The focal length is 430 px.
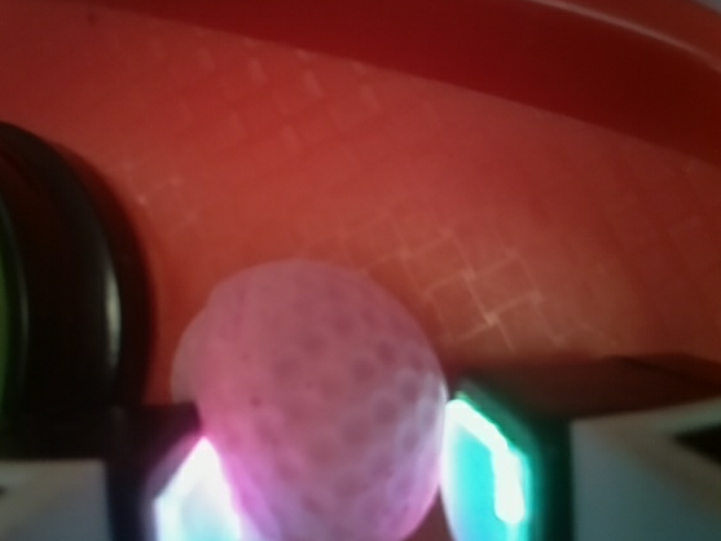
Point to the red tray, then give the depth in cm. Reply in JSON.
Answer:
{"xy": [465, 181], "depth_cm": 8.4}

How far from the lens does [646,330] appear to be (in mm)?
81

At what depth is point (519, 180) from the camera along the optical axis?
0.084 metres

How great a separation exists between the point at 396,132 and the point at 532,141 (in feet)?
0.088

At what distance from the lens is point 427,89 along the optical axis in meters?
0.086

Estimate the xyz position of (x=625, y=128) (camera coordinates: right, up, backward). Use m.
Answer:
(0.053, 0.028, -0.084)

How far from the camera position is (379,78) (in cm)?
8.6

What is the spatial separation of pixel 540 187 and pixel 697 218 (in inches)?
1.28

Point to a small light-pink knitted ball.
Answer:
(315,416)

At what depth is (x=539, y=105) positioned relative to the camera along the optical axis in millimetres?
85

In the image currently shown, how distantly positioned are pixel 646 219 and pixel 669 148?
0.016m

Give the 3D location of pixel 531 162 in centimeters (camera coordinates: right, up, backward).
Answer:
(3.3, 2.1, -8.4)

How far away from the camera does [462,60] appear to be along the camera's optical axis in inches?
3.34

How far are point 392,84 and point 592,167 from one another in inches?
1.67

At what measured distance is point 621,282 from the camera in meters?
0.082

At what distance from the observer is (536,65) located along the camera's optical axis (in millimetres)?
84
